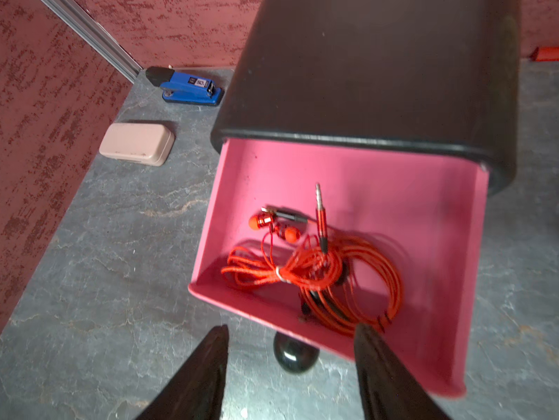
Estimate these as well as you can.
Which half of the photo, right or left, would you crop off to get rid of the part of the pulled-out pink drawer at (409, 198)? Right.
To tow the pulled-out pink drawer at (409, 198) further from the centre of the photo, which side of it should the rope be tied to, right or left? Right.
